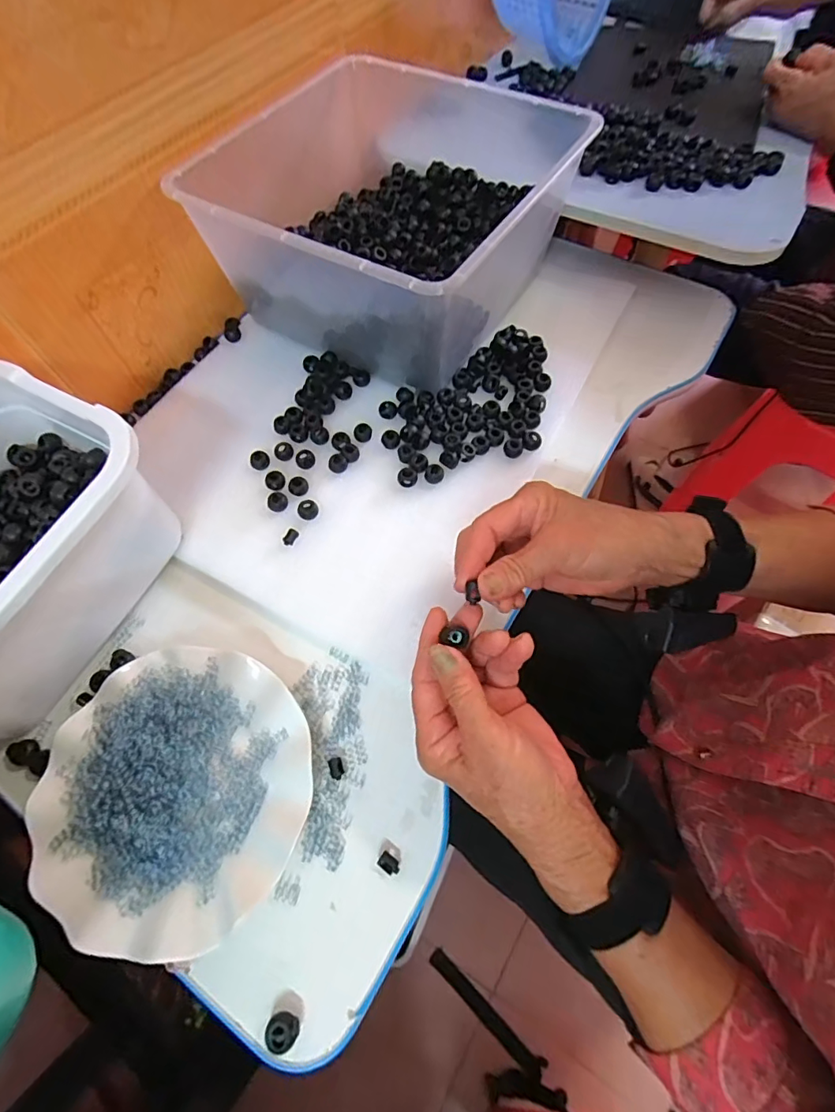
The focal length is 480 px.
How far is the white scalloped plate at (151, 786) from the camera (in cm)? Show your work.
Edge pixels: (168, 647), (168, 965)
Actual span ≈ 21.6 cm
Apparent span = 965 − 647 = 318 px
Distance = focal length × actual span / apparent span = 480 × 21.6 / 318 = 32.6 cm
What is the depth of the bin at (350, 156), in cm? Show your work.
Edge pixels: (164, 177), (502, 321)
Actual span ≈ 38.1 cm
Apparent span = √((502 − 164)² + (321 − 177)²) = 367 px
Distance = focal length × actual span / apparent span = 480 × 38.1 / 367 = 49.8 cm
